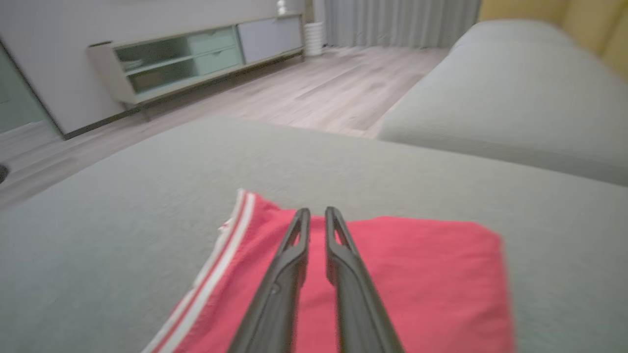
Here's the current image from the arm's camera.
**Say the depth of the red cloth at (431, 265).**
0.5 feet.

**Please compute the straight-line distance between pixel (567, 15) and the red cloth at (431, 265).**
8.4 feet.

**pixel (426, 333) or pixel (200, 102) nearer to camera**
Pixel (426, 333).

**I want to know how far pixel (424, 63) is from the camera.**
7.6 feet.

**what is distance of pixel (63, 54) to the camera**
4.7 feet.

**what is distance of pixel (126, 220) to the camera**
1.0 feet.

